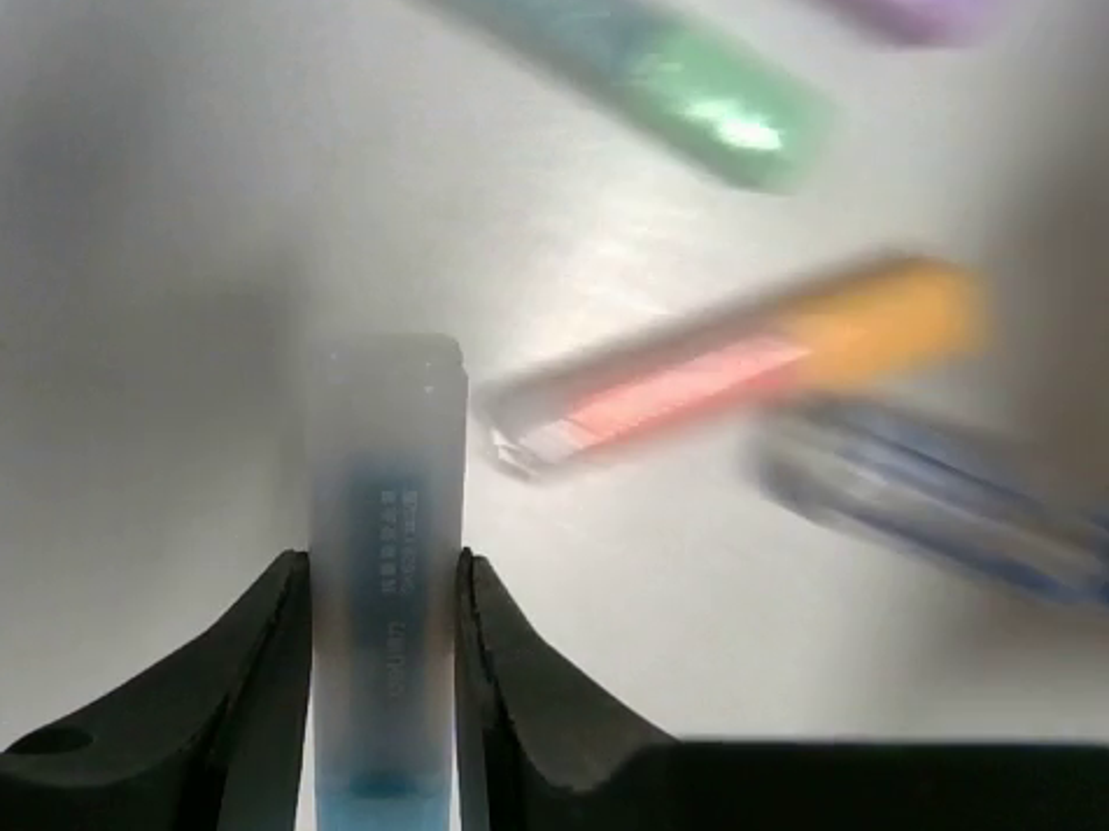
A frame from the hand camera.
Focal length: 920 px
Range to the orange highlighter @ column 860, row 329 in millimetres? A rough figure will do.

222mm.

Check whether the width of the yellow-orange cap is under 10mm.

No.

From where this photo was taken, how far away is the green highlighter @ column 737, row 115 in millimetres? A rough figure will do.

207mm.

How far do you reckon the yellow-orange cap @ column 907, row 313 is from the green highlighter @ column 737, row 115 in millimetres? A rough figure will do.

65mm.

